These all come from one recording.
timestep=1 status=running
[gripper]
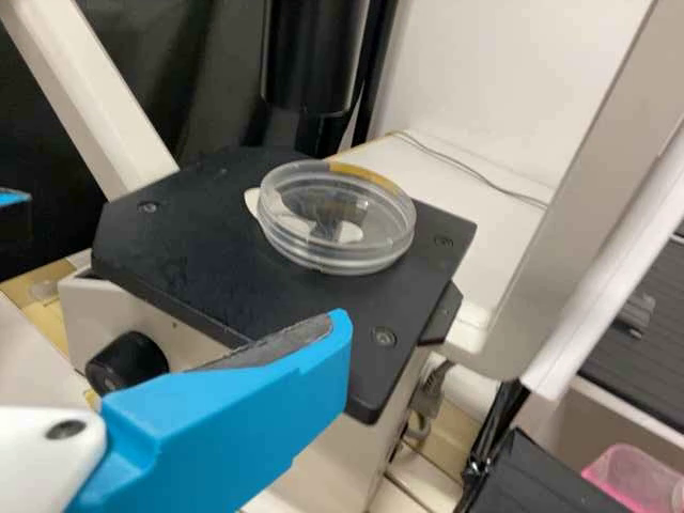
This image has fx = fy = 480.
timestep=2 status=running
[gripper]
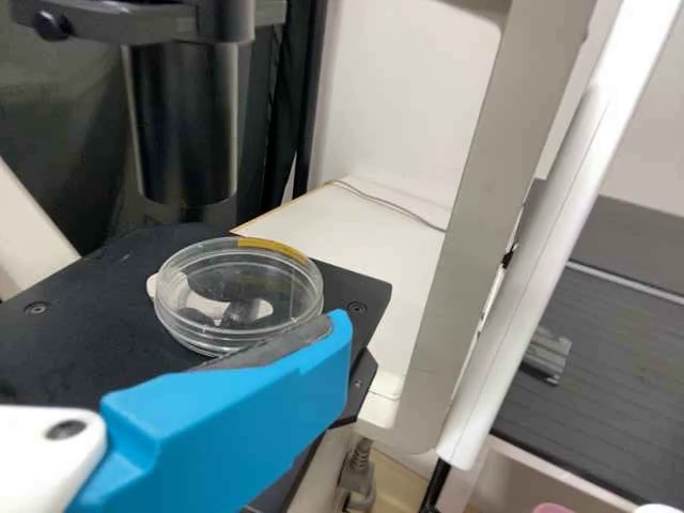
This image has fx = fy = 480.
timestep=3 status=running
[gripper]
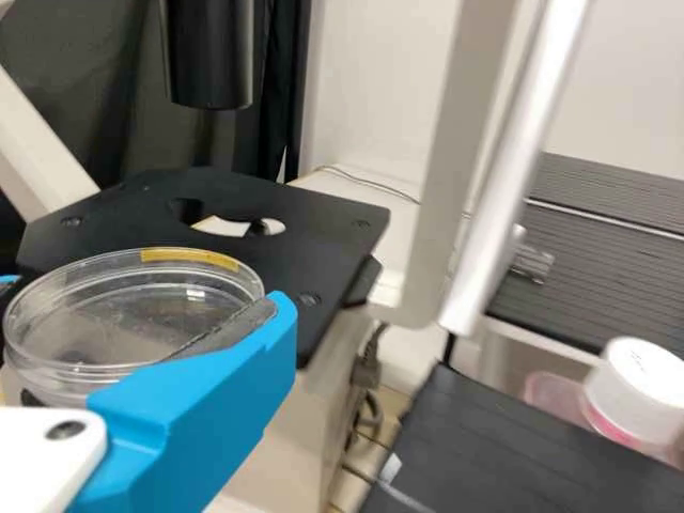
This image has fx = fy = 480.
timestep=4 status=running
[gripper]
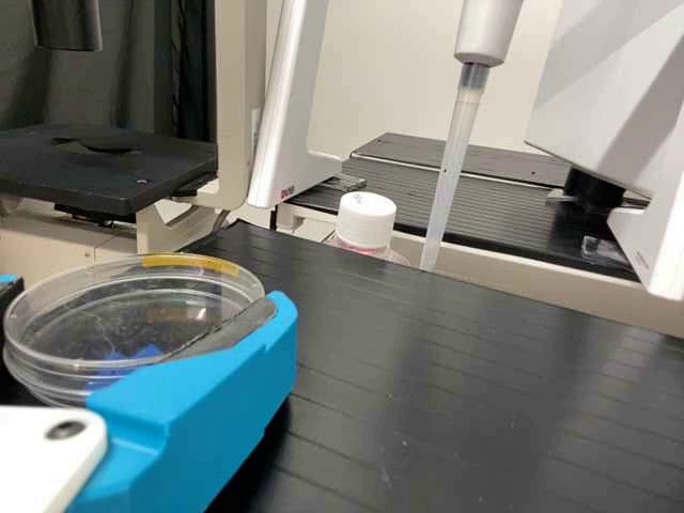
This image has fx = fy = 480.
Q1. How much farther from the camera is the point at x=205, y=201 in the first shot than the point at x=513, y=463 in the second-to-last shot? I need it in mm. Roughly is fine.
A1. 108

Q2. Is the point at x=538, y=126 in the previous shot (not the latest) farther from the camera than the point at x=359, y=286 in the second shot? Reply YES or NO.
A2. NO

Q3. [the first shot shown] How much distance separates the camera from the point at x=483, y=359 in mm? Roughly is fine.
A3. 243

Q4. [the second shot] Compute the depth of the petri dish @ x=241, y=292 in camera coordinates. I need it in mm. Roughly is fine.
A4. 294

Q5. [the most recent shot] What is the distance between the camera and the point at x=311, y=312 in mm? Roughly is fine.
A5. 228

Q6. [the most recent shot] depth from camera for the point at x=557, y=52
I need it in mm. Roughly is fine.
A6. 564

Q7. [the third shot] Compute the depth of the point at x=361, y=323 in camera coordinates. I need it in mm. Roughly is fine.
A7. 302

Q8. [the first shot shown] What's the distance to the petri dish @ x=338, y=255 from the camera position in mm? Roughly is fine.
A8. 255

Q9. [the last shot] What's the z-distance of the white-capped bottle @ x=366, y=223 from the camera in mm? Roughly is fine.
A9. 304

